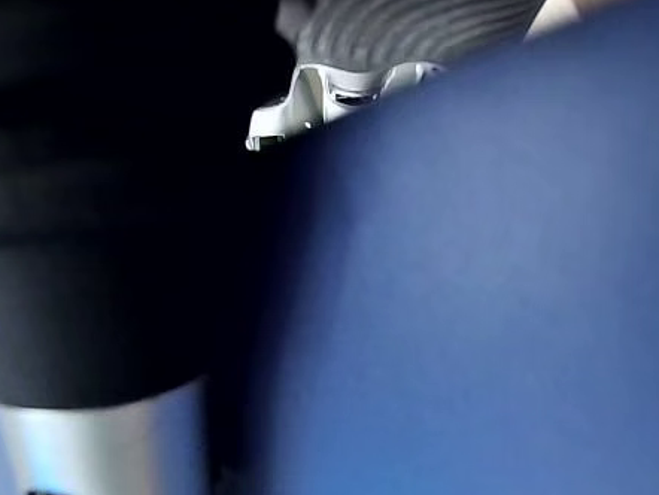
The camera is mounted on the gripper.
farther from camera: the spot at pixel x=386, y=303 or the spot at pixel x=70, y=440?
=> the spot at pixel x=386, y=303
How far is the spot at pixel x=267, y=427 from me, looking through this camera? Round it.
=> approx. 10 cm
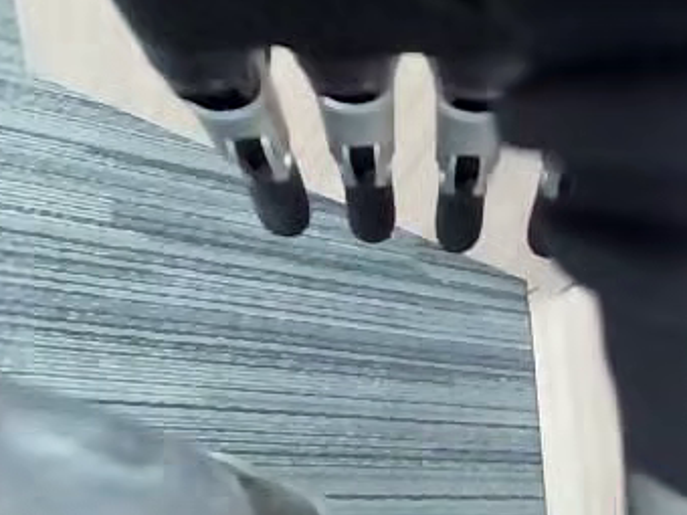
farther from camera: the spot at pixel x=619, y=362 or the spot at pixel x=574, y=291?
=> the spot at pixel x=574, y=291
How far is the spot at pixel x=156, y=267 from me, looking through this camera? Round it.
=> approx. 47 cm
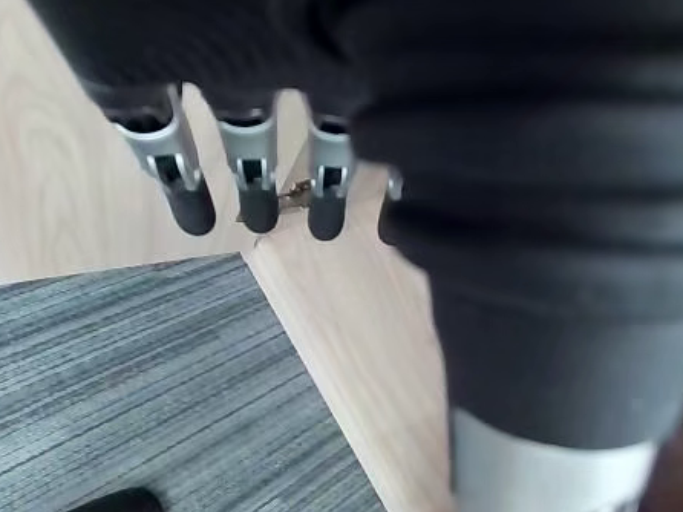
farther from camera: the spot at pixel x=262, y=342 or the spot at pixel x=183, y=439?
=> the spot at pixel x=262, y=342
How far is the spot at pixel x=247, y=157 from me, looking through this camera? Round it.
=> approx. 16 cm
